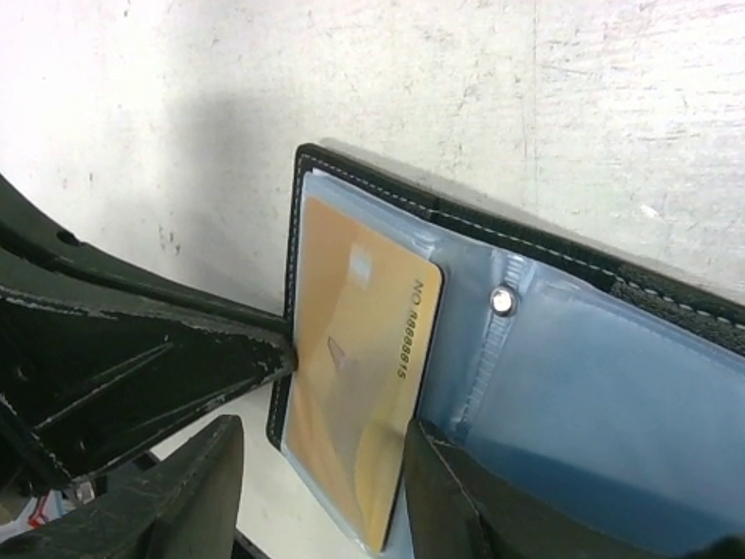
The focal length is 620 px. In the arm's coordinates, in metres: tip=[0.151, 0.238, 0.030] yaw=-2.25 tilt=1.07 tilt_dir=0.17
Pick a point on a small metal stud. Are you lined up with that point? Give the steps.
Small metal stud: at (505, 302)
Where the gripper would land if it went straight down: (372, 417)
Error right in the image ≈ 0.036 m
Error up in the image ≈ 0.035 m
Image right, in the arm's axes = (cos(yaw), sin(yaw)) = (cos(-2.25), sin(-2.25)) = (-0.628, -0.778)
Image up, in the arm's axes = (-sin(yaw), cos(yaw)) = (0.778, -0.628)
Move = error right * image right + error up * image up = 0.036 * (-0.628, -0.778) + 0.035 * (0.778, -0.628) = (0.005, -0.050) m
Target = tip + move = (0.151, 0.238) + (0.005, -0.050) = (0.156, 0.188) m
Distance to move = sqrt(0.005^2 + (-0.050)^2) = 0.050 m
Lined up (within 0.02 m)? 0.050 >= 0.02, so no
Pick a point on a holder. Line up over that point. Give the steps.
Holder: at (621, 402)
Where the gripper would land if it went straight down: (372, 417)
Error right in the image ≈ 0.061 m
Error up in the image ≈ 0.020 m
Image right, in the arm's axes = (cos(yaw), sin(yaw)) = (cos(-2.25), sin(-2.25)) = (-0.628, -0.778)
Image up, in the arm's axes = (-sin(yaw), cos(yaw)) = (0.778, -0.628)
Move = error right * image right + error up * image up = 0.061 * (-0.628, -0.778) + 0.020 * (0.778, -0.628) = (-0.023, -0.060) m
Target = tip + move = (0.151, 0.238) + (-0.023, -0.060) = (0.128, 0.178) m
Distance to move = sqrt((-0.023)^2 + (-0.060)^2) = 0.064 m
Lined up before moving (within 0.02 m)? 0.064 >= 0.02, so no
